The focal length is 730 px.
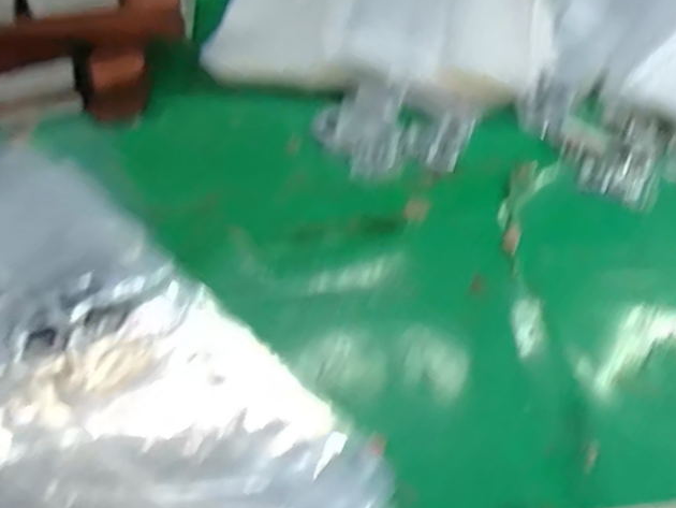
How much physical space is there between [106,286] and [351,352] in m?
0.212

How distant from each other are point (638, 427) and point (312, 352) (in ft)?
0.866

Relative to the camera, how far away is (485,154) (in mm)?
694

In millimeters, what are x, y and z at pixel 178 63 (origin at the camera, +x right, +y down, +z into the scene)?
(-157, -194, 776)

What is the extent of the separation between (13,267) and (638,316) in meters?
0.524

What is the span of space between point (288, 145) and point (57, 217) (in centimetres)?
21.6

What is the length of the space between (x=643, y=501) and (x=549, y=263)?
0.687 ft

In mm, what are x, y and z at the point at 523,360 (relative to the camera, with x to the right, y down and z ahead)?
(149, 85, 566)

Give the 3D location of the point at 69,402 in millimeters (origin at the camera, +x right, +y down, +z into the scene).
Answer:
(-196, 111, 581)

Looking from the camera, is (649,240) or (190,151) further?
(190,151)

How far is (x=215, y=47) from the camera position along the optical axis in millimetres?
782

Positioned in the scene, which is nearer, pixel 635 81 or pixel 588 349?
pixel 588 349

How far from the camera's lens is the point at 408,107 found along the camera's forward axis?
70.7cm

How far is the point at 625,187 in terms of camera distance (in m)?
0.646

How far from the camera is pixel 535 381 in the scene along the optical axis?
0.557 meters

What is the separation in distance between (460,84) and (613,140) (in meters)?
0.161

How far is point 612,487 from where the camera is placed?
1.647 ft

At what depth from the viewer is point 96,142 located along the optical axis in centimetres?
74.4

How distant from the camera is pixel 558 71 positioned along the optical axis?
72.4cm

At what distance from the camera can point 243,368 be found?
598 mm

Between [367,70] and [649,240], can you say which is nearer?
[649,240]
